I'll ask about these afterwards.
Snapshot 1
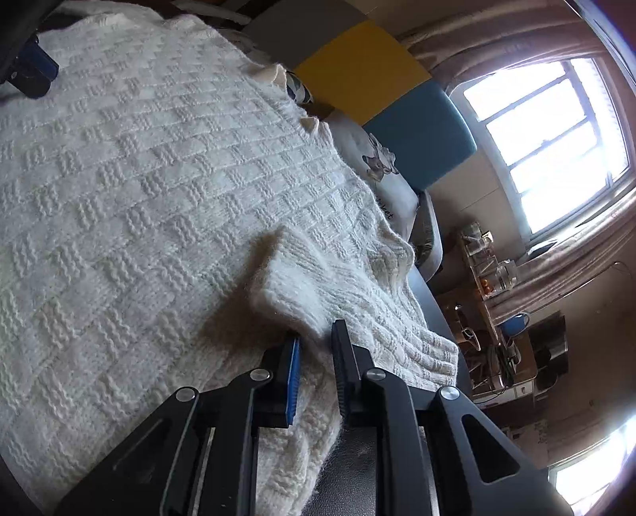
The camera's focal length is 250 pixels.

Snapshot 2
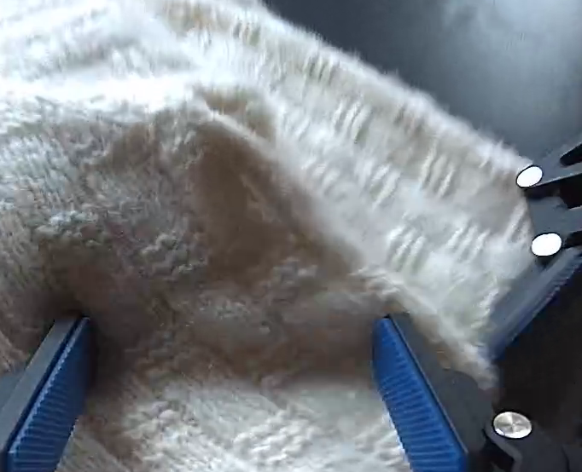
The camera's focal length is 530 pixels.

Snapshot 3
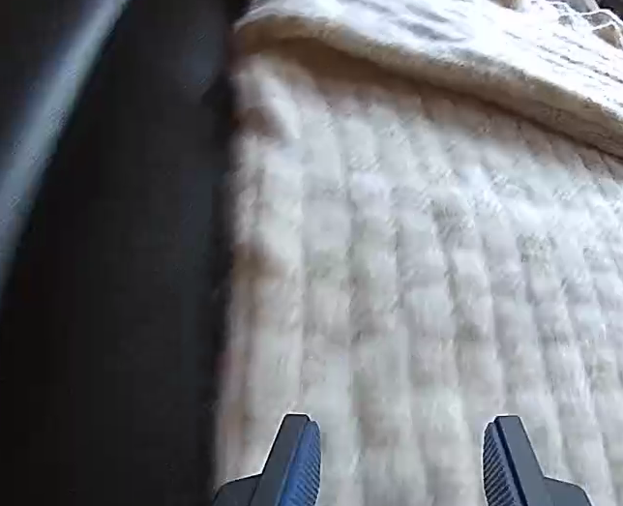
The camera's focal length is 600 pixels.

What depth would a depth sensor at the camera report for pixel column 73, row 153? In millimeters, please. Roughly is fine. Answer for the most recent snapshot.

approx. 227 millimeters

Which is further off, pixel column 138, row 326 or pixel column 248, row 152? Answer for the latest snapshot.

pixel column 248, row 152

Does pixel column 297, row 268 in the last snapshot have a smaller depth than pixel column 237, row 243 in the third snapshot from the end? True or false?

false

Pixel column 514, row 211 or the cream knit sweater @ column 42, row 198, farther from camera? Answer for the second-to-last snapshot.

pixel column 514, row 211

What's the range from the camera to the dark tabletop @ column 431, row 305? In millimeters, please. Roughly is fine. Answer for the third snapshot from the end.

approx. 349 millimeters

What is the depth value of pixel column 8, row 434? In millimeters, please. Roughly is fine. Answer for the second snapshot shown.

approx. 70 millimeters

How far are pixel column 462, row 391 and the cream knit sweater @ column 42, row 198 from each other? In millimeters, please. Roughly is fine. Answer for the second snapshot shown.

approx. 99 millimeters

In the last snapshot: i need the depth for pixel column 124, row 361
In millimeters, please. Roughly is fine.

approx. 167 millimeters

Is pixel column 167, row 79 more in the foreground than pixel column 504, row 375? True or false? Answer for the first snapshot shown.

true

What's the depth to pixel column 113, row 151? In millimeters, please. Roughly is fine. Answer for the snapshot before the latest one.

approx. 119 millimeters

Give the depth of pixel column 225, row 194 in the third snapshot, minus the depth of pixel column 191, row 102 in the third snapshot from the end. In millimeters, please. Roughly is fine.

77 millimeters

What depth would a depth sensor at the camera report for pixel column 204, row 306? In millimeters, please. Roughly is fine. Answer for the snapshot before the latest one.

approx. 123 millimeters

